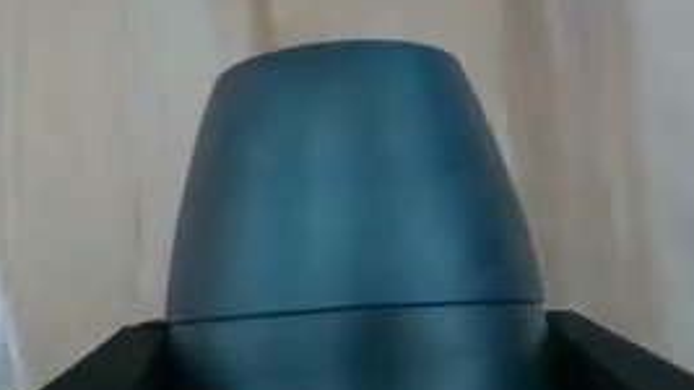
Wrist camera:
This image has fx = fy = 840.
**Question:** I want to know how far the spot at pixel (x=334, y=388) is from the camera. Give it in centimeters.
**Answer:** The spot at pixel (x=334, y=388) sits about 8.1 cm away.

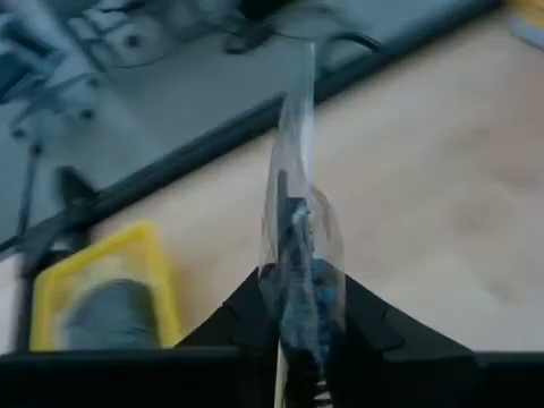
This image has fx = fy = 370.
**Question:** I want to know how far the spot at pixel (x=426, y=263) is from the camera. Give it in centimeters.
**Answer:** The spot at pixel (x=426, y=263) sits about 27.5 cm away.

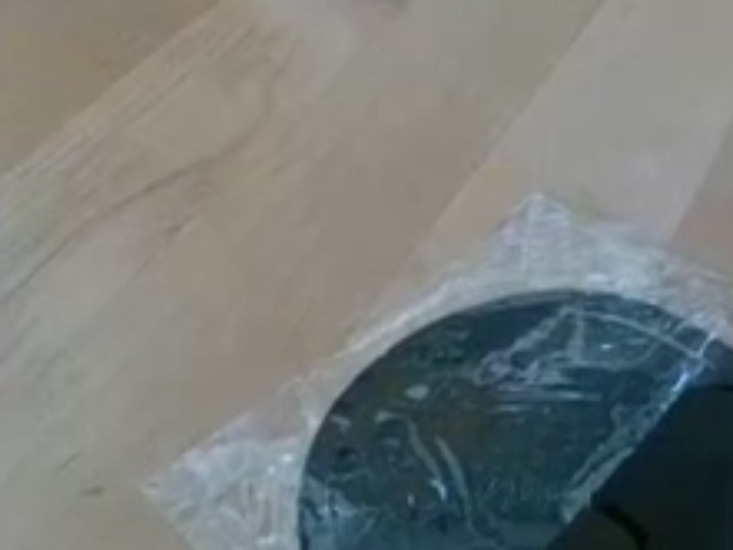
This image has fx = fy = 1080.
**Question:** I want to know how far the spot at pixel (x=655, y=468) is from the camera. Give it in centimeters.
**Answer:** The spot at pixel (x=655, y=468) sits about 8.0 cm away.

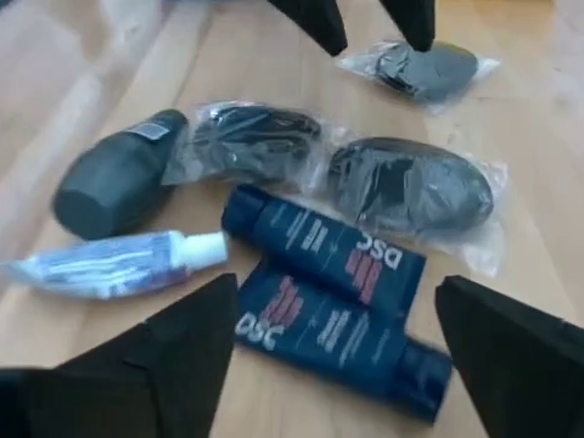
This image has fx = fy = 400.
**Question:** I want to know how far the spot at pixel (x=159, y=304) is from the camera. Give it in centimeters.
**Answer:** The spot at pixel (x=159, y=304) sits about 19.3 cm away.

